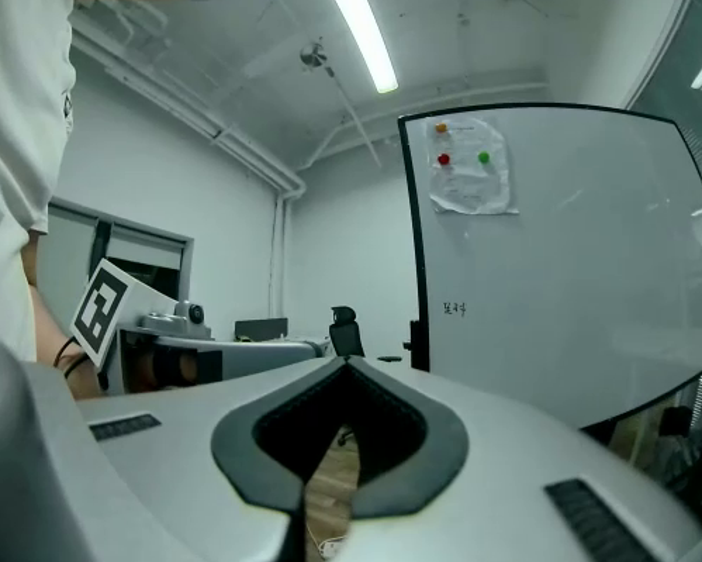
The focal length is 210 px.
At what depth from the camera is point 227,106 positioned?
1852 millimetres

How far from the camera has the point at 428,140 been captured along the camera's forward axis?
18.92 inches

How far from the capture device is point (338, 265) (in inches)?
104.89

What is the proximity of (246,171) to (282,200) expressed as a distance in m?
0.661

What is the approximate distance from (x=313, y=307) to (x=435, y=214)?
2421 millimetres

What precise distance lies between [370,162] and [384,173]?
294 millimetres

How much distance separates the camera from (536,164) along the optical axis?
381 millimetres

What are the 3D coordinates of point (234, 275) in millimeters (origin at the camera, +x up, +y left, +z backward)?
(41, 1297, -2197)

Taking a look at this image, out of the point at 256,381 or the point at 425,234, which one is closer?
the point at 256,381

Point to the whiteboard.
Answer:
(564,265)

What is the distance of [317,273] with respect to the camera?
2.759 metres

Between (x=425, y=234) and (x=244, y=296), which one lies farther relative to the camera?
(x=244, y=296)

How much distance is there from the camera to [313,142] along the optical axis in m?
2.698

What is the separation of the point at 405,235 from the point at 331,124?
1868mm

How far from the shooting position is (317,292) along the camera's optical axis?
8.967 ft

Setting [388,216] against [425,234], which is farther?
[388,216]

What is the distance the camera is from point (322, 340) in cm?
252.8

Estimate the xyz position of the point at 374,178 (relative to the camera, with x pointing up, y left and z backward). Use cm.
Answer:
(135.6, -32.0, -259.7)
